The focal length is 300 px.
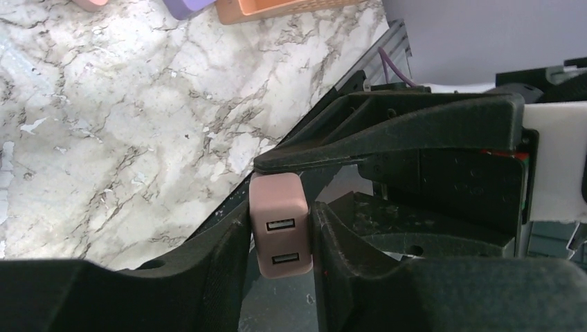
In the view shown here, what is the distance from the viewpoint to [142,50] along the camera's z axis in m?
0.291

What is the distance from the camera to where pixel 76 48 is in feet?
0.827

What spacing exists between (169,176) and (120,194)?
1.98 inches

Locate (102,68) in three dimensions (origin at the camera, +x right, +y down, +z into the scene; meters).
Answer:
(-0.174, -0.092, 0.267)

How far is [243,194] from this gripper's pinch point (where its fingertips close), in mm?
256

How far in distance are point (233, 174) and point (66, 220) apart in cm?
17.7

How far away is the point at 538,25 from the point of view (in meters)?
0.529

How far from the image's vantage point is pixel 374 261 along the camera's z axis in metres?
0.075

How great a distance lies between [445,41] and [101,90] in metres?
0.651

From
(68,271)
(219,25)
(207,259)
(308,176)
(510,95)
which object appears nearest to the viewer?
(68,271)

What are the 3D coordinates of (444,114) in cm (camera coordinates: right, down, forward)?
(6.5, -2.4, 13.1)

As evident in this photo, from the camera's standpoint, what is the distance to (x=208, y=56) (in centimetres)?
34.2

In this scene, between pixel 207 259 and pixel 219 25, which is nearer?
pixel 207 259

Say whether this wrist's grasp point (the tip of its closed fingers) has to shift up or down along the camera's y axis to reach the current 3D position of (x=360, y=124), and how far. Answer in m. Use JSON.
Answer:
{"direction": "up", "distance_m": 0.045}

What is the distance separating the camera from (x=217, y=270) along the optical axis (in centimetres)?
8.1

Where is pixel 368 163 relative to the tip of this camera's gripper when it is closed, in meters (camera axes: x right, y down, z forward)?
(0.057, -0.023, 0.056)

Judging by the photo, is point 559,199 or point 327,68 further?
point 327,68

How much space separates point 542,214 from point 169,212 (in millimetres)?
315

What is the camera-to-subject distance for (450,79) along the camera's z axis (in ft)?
2.228

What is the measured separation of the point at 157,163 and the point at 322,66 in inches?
12.19

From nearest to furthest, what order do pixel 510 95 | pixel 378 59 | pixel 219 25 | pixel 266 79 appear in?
pixel 510 95, pixel 219 25, pixel 266 79, pixel 378 59

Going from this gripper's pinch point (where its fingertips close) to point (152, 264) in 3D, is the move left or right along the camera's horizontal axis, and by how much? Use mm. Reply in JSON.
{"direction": "left", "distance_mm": 28}

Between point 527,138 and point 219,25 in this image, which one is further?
point 219,25

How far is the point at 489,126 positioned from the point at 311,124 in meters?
0.093

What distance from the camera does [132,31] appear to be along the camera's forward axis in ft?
0.927

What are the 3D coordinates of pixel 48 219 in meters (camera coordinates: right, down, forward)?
(-0.207, 0.042, 0.248)

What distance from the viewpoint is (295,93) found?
1.487 feet
